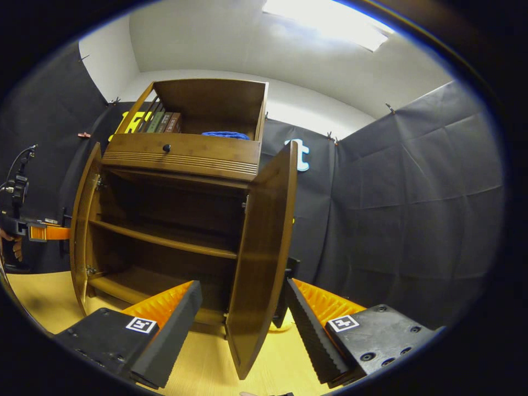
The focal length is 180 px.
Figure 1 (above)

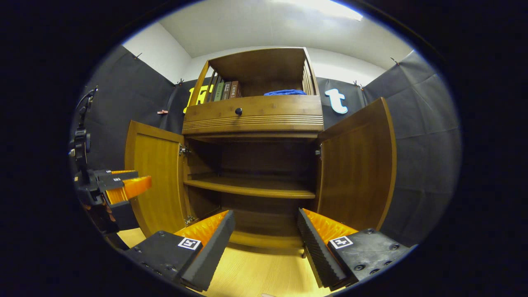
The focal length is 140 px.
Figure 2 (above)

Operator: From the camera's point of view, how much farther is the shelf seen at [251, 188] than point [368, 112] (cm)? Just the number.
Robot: 35.9
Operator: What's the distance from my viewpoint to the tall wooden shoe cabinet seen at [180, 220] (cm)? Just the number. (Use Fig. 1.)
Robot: 78.0
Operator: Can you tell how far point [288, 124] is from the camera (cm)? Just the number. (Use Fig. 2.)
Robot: 41.4
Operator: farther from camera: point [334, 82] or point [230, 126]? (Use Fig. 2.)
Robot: point [334, 82]
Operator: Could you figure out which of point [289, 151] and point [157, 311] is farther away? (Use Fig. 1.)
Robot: point [289, 151]
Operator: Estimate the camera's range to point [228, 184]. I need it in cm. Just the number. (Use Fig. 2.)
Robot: 53.7
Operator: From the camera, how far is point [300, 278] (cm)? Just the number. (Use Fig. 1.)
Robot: 108.3
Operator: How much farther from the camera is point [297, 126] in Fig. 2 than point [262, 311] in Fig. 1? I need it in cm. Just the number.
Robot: 21.8
